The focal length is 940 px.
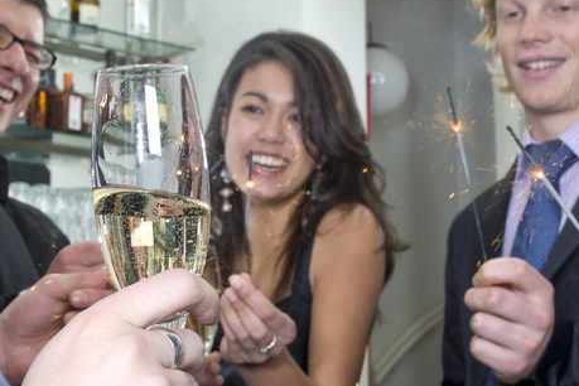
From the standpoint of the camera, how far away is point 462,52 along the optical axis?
5.96 feet

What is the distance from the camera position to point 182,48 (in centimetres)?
439

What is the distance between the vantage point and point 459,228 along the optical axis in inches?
73.1

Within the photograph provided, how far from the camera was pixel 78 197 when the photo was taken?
123 inches

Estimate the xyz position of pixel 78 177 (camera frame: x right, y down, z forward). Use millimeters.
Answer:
(-961, -74, 4249)

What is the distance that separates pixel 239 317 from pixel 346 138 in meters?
0.57

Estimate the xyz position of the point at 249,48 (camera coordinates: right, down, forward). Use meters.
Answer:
(-0.07, -0.26, 1.70)

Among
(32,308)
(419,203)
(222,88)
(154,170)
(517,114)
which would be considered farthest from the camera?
(419,203)

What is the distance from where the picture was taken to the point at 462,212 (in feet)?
5.75

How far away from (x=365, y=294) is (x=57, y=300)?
2.70 ft

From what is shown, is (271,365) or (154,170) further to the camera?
(271,365)

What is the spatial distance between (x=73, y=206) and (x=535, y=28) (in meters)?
2.06

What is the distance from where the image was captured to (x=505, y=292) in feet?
4.04

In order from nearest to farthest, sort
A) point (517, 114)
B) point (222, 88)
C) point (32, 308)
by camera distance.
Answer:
point (32, 308)
point (517, 114)
point (222, 88)

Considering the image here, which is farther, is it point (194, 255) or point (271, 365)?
point (271, 365)

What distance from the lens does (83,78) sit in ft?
14.1

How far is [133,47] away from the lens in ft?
14.2

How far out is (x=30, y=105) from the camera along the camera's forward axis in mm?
4052

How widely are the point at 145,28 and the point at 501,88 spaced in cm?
320

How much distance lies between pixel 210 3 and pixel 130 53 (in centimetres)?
43

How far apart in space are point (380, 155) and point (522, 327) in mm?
1142

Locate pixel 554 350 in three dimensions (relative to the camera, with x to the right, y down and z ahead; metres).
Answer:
(0.35, 0.21, 1.30)

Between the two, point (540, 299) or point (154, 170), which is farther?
point (540, 299)
